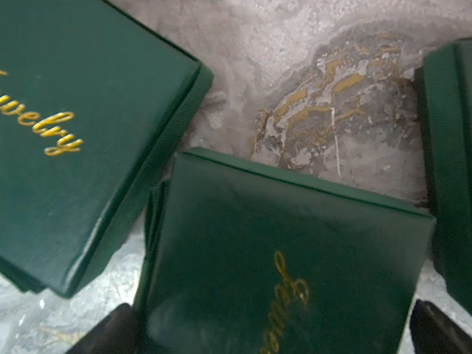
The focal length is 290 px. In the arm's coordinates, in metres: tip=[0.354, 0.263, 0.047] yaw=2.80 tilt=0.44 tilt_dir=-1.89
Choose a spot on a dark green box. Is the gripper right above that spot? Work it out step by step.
Dark green box: pixel (41, 102)
Going straight down, the gripper lands at: (279, 319)
Offset right in the image ≈ -0.075 m
Offset up in the image ≈ 0.066 m
Image right, in the arm's axes = (cos(yaw), sin(yaw)) = (cos(2.80), sin(2.80)) = (-0.942, 0.335)
Image up, in the arm's axes = (-sin(yaw), cos(yaw)) = (-0.335, -0.942)
Move = offset right * image right + offset up * image up = -0.075 * (-0.942, 0.335) + 0.066 * (-0.335, -0.942) = (0.049, -0.087) m
Goal = tip + move = (0.354, 0.263) + (0.049, -0.087) = (0.403, 0.176) m
Length of the move = sqrt(0.049^2 + (-0.087)^2) = 0.100 m
Lined up (within 0.02 m)? 0.100 >= 0.02, so no
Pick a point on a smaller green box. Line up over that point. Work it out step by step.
Smaller green box: pixel (284, 258)
Going straight down, the gripper lands at: (279, 319)
Offset right in the image ≈ 0.002 m
Offset up in the image ≈ 0.022 m
Image right, in the arm's axes = (cos(yaw), sin(yaw)) = (cos(2.80), sin(2.80)) = (-0.942, 0.335)
Image up, in the arm's axes = (-sin(yaw), cos(yaw)) = (-0.335, -0.942)
Move = offset right * image right + offset up * image up = 0.002 * (-0.942, 0.335) + 0.022 * (-0.335, -0.942) = (-0.009, -0.020) m
Goal = tip + move = (0.354, 0.263) + (-0.009, -0.020) = (0.345, 0.243) m
Length of the move = sqrt((-0.009)^2 + (-0.020)^2) = 0.022 m
Already lined up (within 0.02 m)? 0.022 >= 0.02, so no
